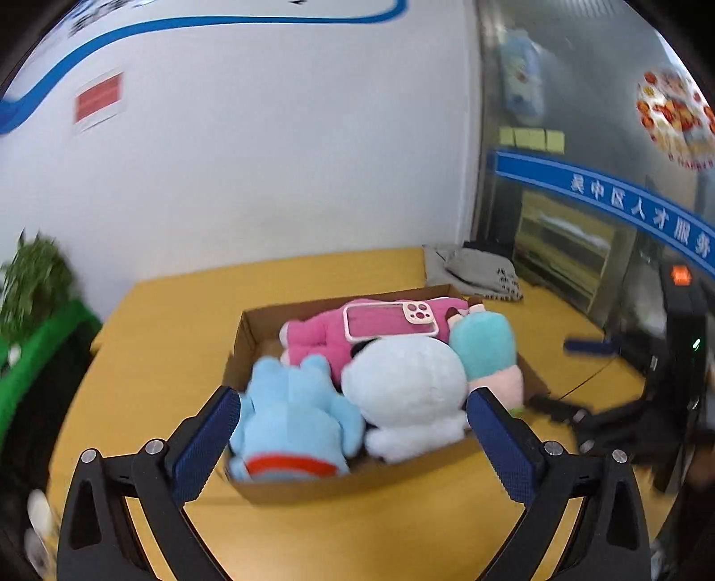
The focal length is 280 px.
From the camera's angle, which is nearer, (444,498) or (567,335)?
(444,498)

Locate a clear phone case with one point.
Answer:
(390, 320)

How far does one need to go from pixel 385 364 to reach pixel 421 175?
2.785 ft

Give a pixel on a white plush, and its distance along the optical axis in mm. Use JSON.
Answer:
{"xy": [407, 389], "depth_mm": 296}

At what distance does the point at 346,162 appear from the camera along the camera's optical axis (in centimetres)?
83.0

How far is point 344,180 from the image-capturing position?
0.861 m

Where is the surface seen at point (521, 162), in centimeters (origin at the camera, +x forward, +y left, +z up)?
(77.9, -62.3, 53.8)

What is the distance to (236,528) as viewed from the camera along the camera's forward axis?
23.2cm

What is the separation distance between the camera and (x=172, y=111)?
0.559 metres

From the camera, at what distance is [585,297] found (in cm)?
64.4

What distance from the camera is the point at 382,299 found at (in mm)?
549

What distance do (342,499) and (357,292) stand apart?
0.536 meters

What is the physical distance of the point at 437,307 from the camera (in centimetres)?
45.7

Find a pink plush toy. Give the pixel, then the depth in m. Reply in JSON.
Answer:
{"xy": [322, 338], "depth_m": 0.463}

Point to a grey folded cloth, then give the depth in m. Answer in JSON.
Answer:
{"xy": [474, 273], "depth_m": 0.761}

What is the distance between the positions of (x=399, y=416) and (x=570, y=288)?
0.800 metres

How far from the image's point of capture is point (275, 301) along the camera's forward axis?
0.692 m

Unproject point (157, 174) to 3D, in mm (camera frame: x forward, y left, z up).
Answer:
(652, 645, 438)

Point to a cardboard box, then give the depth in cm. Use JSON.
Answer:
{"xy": [313, 485], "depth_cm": 25.0}

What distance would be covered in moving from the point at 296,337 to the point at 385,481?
0.905 ft

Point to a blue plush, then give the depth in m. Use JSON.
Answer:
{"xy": [291, 420], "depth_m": 0.275}

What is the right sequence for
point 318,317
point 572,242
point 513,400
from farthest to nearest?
point 572,242
point 318,317
point 513,400

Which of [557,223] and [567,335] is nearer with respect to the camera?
[567,335]
